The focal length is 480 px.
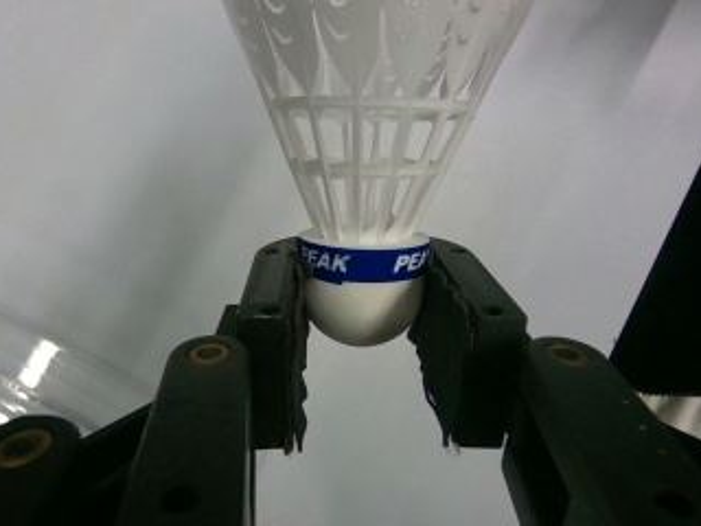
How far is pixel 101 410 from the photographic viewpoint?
0.248 m

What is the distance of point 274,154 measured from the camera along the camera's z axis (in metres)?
0.269

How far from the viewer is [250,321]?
73 mm

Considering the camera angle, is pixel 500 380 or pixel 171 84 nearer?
pixel 500 380

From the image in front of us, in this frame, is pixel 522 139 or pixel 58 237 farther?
pixel 522 139

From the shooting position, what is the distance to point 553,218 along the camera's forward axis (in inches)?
11.42

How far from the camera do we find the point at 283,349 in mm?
74

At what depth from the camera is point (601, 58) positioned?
30.1cm

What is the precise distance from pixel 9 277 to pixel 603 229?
34.0 cm

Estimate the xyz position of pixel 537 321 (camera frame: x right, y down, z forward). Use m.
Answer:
(0.108, 0.034, 0.285)

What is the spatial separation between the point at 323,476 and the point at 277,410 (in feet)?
0.686

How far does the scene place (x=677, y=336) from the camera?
1.013ft

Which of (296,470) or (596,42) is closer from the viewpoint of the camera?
(296,470)

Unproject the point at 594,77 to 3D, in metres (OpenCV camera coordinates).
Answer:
(0.148, -0.113, 0.299)

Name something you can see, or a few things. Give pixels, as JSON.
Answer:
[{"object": "plastic skirt", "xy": [377, 121]}]

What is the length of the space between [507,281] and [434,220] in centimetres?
5.5

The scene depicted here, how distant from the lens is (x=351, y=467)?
0.870ft

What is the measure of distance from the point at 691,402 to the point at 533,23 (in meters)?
0.252
